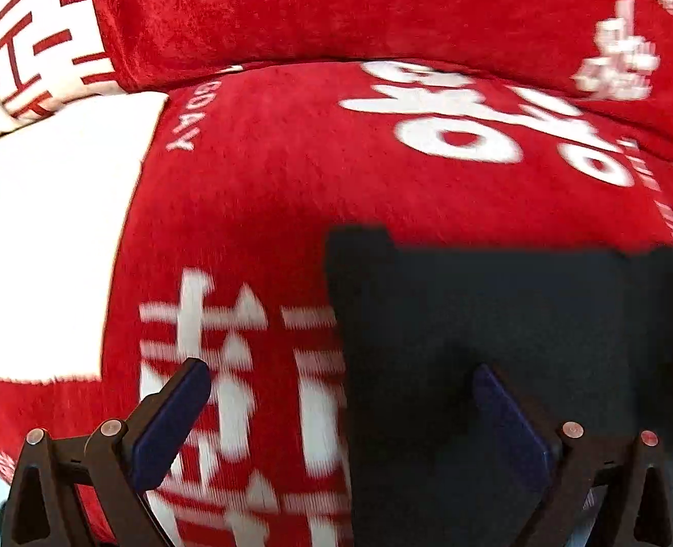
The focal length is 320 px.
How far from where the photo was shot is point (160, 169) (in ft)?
0.812

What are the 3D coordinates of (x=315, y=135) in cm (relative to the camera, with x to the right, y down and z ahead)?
(-1.8, -11.9, 25.6)

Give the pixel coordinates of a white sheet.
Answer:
(31,238)

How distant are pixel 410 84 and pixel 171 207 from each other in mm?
278

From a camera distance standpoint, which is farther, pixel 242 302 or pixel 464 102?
pixel 464 102

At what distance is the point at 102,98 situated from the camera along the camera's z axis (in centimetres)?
30.1

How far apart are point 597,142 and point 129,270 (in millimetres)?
549

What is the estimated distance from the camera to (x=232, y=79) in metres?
0.310

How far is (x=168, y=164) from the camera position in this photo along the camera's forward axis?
0.249 m

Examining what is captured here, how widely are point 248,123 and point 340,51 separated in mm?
152

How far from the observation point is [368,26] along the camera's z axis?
0.266 metres

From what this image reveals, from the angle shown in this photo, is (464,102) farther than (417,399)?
Yes

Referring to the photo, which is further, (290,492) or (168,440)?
(290,492)

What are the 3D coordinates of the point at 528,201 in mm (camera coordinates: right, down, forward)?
(164, -61, 229)

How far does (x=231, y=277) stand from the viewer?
0.198 m

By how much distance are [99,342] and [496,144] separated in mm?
380

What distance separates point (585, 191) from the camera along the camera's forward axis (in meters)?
0.243

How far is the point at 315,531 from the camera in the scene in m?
0.140
